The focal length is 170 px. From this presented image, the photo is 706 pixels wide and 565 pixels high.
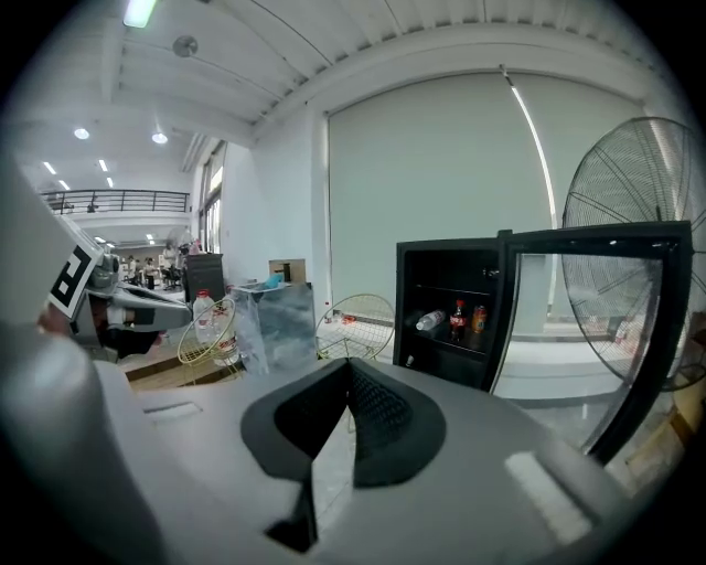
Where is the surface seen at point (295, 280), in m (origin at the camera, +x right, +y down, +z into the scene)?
(-0.547, 0.024, 1.589)

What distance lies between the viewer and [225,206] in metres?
2.589

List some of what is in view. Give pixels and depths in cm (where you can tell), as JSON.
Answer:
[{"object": "can", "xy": [479, 321], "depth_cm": 63.7}, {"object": "fridge", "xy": [405, 313], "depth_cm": 67.3}, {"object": "soda bottle", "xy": [457, 321], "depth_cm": 59.0}, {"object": "clear bottle", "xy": [431, 321]}, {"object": "glass door", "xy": [585, 330]}]

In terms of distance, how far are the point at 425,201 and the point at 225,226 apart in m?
3.294

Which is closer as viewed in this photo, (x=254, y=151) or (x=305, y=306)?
(x=305, y=306)

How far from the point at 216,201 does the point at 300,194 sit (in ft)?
12.501

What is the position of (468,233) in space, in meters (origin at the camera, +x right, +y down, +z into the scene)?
(0.813, -0.312, 1.001)

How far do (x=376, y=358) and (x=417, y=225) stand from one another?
3.550ft

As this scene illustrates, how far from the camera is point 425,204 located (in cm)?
112.2

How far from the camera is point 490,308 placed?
639 mm

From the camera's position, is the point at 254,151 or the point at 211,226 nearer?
the point at 254,151

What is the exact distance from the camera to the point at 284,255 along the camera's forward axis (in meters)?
1.699

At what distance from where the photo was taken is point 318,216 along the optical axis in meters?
1.475

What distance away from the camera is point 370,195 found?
1.339m

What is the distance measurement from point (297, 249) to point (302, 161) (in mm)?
885

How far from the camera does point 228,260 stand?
8.744ft

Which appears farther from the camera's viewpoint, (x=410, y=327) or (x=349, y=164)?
(x=349, y=164)

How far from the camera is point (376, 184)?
1.291m
